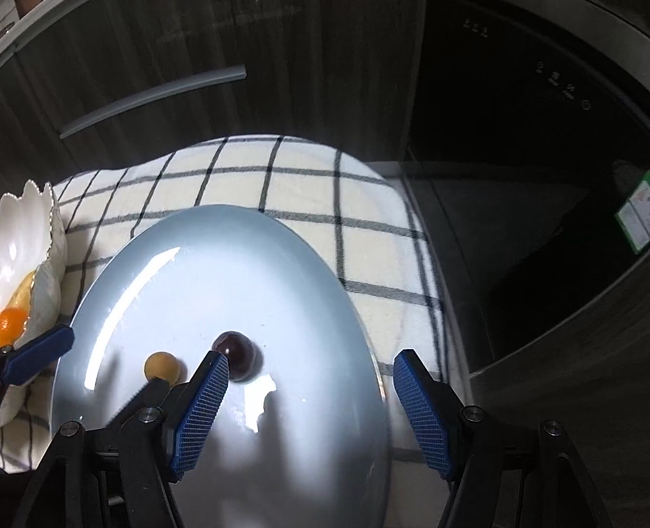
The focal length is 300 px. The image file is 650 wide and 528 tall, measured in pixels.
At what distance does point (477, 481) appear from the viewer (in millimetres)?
46

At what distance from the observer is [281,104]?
667 millimetres

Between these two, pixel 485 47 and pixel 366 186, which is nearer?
pixel 366 186

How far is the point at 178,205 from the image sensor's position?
25.0cm

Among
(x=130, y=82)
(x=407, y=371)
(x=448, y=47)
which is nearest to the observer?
(x=407, y=371)

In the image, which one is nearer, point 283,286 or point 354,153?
point 283,286

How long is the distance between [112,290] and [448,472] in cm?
23.7

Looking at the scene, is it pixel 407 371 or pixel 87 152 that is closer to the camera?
pixel 407 371

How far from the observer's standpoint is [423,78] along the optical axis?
1.836ft

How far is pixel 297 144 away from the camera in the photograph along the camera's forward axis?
28.9 centimetres

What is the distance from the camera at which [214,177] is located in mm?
266

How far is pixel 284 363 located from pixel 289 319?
0.091 ft

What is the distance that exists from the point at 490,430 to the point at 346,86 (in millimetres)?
754

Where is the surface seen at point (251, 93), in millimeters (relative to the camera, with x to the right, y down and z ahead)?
(-174, -420, 625)

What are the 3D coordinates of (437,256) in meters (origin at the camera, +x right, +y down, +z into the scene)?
(0.272, -0.020, 0.684)

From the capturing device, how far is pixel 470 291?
537 mm

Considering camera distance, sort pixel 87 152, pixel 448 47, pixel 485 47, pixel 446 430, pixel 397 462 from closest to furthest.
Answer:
pixel 446 430 → pixel 397 462 → pixel 485 47 → pixel 448 47 → pixel 87 152

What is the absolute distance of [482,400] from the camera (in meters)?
0.468

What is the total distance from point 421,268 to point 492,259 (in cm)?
32.2

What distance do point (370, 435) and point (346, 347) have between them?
51 millimetres

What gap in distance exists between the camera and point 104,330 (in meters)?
0.175

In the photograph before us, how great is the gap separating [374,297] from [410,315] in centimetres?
2.7

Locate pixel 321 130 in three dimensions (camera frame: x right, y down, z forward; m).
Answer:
(-0.007, -0.361, 0.748)
